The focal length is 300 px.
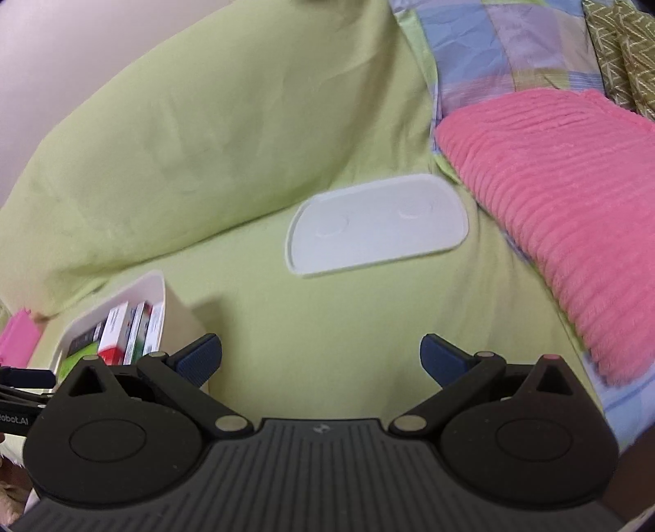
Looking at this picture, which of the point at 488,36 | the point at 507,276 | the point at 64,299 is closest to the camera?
the point at 507,276

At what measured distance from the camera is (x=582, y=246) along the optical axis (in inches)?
8.73

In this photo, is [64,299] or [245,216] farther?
[64,299]

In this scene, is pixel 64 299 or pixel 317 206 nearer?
pixel 317 206

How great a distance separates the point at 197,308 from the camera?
47.8 centimetres

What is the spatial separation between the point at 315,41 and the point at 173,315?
0.467 metres

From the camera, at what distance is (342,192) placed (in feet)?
1.880

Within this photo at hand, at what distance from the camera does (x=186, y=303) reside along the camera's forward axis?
19.75 inches

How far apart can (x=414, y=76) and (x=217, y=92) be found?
1.134ft

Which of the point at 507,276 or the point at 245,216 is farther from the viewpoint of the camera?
the point at 245,216

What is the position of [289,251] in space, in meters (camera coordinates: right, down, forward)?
(-0.049, -0.021, 0.492)

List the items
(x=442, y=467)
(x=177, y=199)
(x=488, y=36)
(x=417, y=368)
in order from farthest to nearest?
(x=177, y=199), (x=488, y=36), (x=417, y=368), (x=442, y=467)

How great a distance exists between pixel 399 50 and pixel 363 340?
1.535ft

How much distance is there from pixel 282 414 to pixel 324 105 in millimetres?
477

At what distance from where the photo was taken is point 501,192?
33.1 centimetres

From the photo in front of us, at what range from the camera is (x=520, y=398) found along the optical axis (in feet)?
0.189

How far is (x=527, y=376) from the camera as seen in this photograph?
6.8cm

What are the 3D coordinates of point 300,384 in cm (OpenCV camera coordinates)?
(-2.1, 13.1, 31.3)

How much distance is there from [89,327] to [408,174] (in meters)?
0.620

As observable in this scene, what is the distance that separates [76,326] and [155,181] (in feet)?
1.075

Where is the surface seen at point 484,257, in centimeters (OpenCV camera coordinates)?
(20.9, -0.9, 34.8)

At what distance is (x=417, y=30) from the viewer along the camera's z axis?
375 millimetres

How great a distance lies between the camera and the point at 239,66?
431mm
